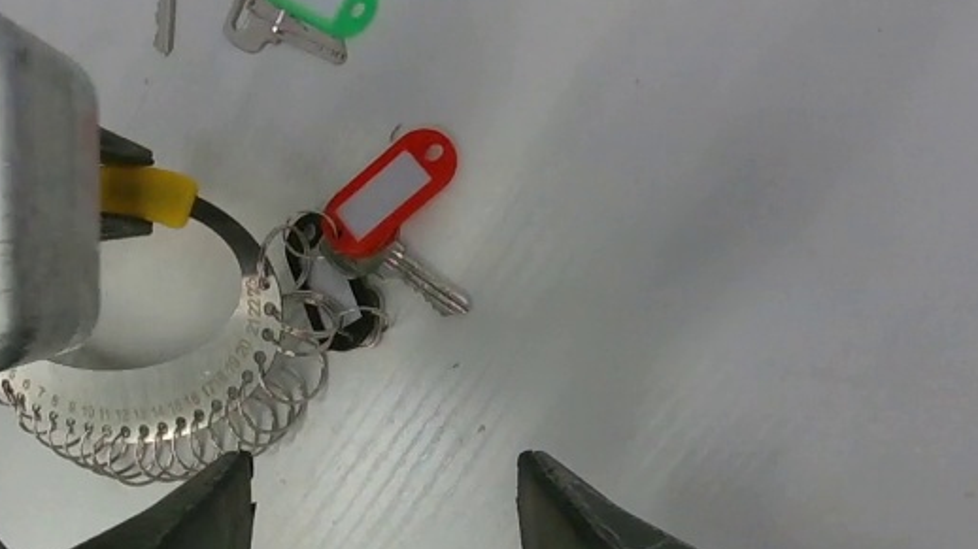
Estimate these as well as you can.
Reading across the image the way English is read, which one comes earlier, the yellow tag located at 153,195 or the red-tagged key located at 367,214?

the yellow tag

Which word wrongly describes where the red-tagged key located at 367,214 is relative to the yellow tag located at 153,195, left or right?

left

